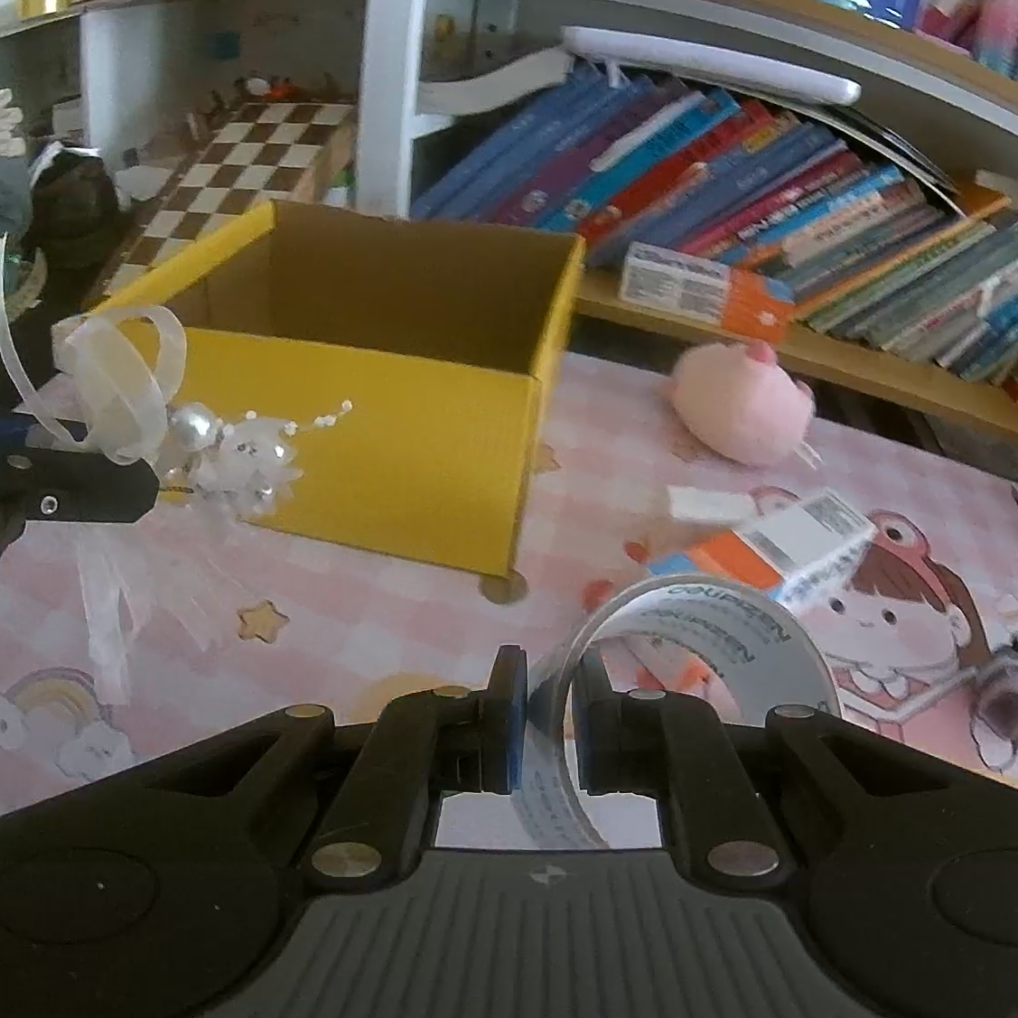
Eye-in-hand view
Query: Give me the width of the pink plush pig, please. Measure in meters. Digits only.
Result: 0.104
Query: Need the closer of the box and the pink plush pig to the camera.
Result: box
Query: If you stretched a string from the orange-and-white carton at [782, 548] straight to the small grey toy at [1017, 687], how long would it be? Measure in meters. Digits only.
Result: 0.160
